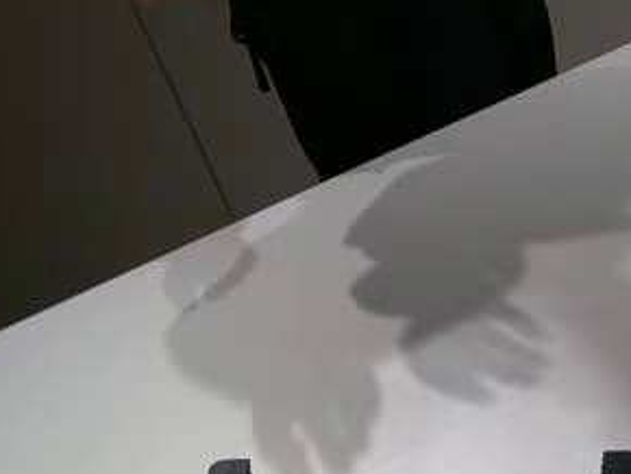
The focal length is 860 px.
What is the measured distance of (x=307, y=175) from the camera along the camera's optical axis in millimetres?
2413

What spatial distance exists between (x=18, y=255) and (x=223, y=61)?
2.428ft

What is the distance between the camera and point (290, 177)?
94.72 inches

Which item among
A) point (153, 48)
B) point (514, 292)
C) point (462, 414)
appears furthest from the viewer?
point (153, 48)

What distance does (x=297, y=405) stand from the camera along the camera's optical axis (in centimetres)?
58.5

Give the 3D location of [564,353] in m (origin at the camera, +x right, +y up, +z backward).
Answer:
(0.155, -0.073, -0.522)

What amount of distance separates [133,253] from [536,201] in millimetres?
1812

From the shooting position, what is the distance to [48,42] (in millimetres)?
2167

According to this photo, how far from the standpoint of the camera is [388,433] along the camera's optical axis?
20.51 inches

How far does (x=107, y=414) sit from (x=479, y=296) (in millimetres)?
300

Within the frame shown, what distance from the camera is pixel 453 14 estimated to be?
0.972 metres

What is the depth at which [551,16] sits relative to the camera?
94.26 inches

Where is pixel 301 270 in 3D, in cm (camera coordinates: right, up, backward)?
(-1.1, -3.0, -76.8)

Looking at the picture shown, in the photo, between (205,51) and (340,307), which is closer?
(340,307)

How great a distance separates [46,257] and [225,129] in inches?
22.92

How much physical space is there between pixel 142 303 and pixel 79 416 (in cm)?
16.8

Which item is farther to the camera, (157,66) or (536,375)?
(157,66)

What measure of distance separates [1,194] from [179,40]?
0.602m

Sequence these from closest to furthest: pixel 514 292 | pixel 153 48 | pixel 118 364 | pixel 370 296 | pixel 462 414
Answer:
pixel 462 414, pixel 514 292, pixel 370 296, pixel 118 364, pixel 153 48

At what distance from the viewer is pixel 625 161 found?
2.339 ft

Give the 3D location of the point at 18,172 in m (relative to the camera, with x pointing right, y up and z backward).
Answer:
(-0.749, 0.162, -2.256)

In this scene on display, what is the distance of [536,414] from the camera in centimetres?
48.4

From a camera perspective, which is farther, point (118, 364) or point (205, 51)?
point (205, 51)
